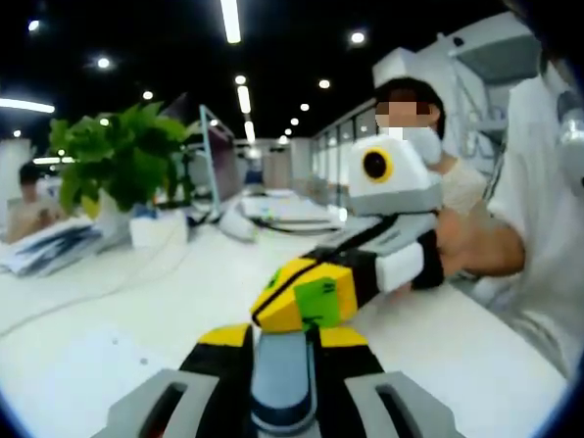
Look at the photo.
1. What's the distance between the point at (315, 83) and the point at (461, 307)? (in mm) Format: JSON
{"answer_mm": 4382}
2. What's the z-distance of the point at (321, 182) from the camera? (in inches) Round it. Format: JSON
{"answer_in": 222}
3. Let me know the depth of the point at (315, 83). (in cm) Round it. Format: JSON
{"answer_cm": 351}
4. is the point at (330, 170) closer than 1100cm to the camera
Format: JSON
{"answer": true}
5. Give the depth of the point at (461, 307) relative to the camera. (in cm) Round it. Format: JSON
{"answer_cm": 13}
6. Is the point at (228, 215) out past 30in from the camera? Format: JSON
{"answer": false}
